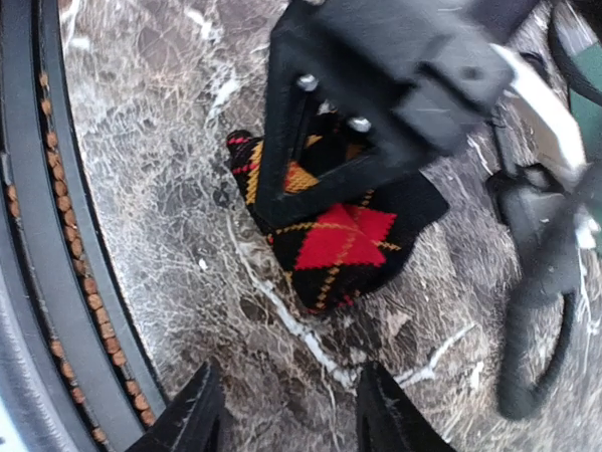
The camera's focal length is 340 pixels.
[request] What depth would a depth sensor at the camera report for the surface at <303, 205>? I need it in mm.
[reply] Maybe 134 millimeters.
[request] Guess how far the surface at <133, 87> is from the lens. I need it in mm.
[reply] Roughly 156 millimeters from the viewpoint.
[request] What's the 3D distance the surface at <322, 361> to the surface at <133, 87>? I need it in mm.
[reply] I'd say 173 millimeters.
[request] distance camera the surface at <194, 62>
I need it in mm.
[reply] I'd say 167 millimeters.
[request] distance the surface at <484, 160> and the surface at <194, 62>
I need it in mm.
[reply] They're about 199 millimeters apart.
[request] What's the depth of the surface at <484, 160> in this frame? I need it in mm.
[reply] 217 millimeters or so.
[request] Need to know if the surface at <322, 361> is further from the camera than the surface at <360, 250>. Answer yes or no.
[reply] yes
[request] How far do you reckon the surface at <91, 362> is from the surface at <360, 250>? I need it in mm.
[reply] Straight line: 134 millimeters.
